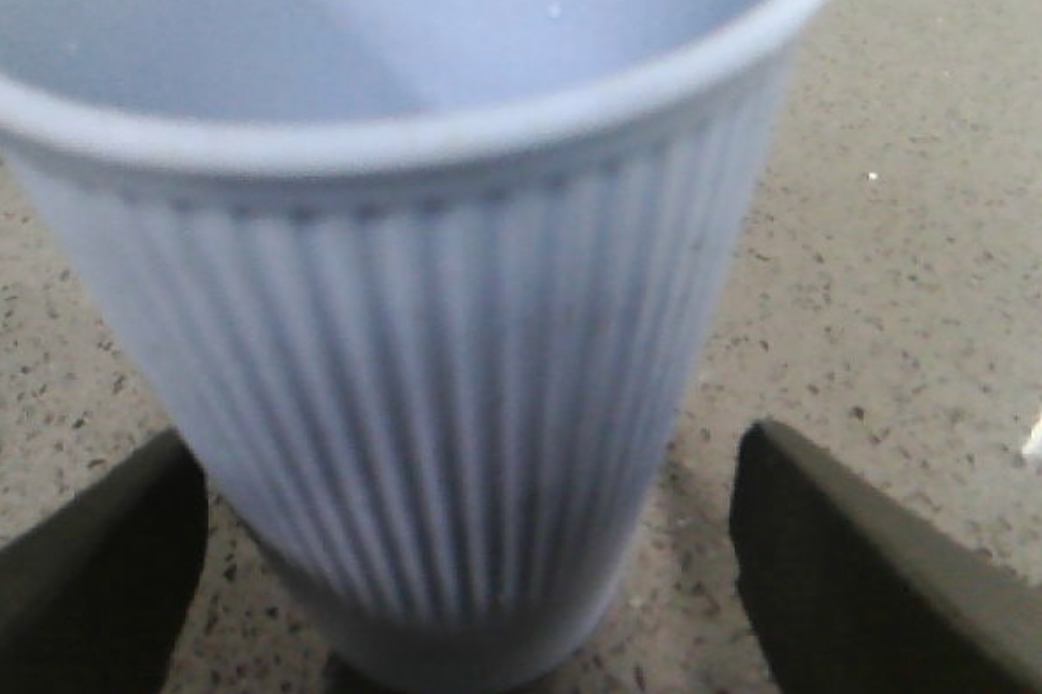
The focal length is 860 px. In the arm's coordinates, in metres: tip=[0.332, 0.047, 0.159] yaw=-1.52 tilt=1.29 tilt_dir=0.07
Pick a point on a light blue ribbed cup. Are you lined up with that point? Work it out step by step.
Light blue ribbed cup: at (384, 136)
Spot straight below the gripper: (511, 629)
Offset right in the picture ~ 0.000 m
Offset up in the picture ~ -0.028 m (as if seen from straight overhead; perspective puts the point's pixel above the landing spot)
Picture right, in the arm's axes = (cos(yaw), sin(yaw)) = (cos(-1.52), sin(-1.52)) = (0.051, -0.999)
Picture up, in the arm's axes = (-sin(yaw), cos(yaw)) = (0.999, 0.051)
Move = offset right * picture right + offset up * picture up = 0.000 * (0.051, -0.999) + (-0.028) * (0.999, 0.051) = (-0.028, -0.001) m
Target = tip + move = (0.332, 0.047) + (-0.028, -0.001) = (0.304, 0.046) m
Distance to move = sqrt((-0.028)**2 + (-0.001)**2) = 0.028 m
Lined up (within 0.02 m)? 0.028 >= 0.02, so no
